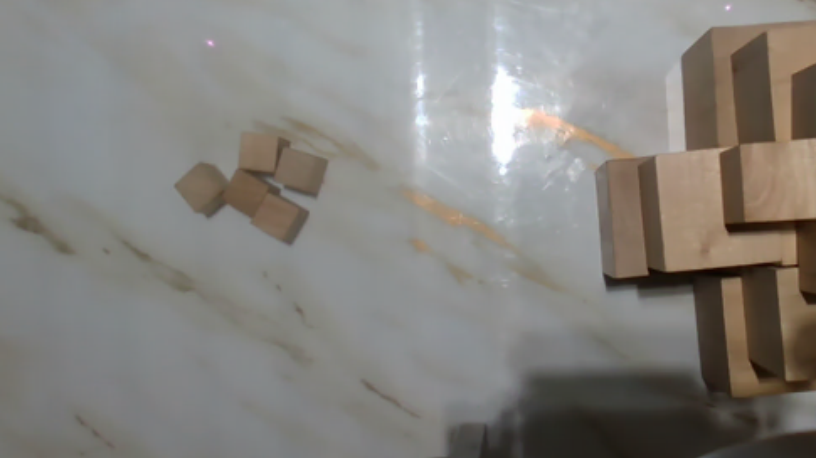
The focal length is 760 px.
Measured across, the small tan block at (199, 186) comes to 24 mm.
